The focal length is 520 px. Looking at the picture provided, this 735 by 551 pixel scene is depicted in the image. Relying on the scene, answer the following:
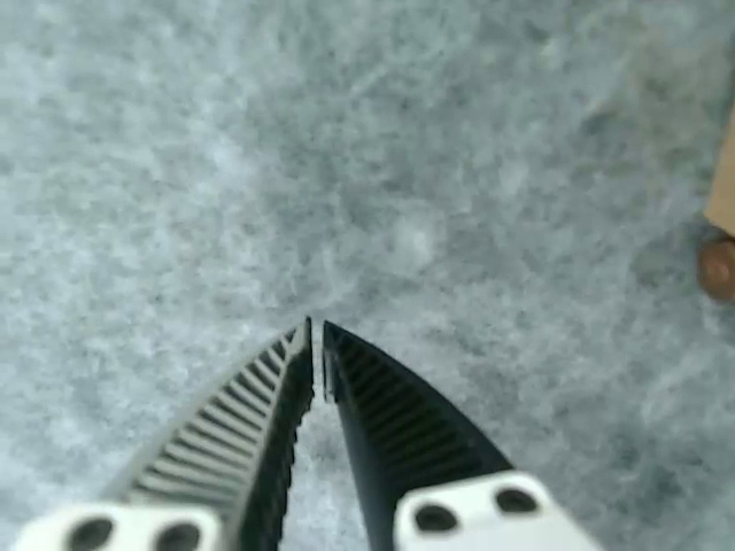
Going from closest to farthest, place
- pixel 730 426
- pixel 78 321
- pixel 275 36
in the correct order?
pixel 275 36 → pixel 78 321 → pixel 730 426

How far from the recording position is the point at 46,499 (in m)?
0.142

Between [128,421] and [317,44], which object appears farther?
[128,421]

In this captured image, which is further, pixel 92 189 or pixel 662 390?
pixel 662 390

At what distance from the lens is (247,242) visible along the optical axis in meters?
0.108

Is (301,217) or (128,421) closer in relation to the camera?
(301,217)

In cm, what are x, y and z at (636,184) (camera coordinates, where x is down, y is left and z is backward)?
(-1.9, -5.5, -10.5)

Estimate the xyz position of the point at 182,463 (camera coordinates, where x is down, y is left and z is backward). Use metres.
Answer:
(0.030, 0.029, -0.083)

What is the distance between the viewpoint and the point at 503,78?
0.095 m

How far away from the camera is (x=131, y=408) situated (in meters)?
0.128

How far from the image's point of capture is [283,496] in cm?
9.1

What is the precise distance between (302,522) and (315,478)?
0.73 inches

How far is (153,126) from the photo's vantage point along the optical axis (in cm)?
9.7

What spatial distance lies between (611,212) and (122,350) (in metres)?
0.112

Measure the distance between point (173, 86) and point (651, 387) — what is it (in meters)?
0.128

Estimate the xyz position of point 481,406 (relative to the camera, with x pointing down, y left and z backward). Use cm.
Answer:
(3.3, -2.9, -13.2)

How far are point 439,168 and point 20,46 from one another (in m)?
0.078

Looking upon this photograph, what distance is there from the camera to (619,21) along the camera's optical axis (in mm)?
91

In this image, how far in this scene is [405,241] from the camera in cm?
10.9

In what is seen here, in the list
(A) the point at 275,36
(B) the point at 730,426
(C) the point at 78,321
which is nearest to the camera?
(A) the point at 275,36

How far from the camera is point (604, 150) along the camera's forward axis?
10.2cm

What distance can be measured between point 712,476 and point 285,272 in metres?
0.135

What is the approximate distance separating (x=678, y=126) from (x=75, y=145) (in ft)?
0.377
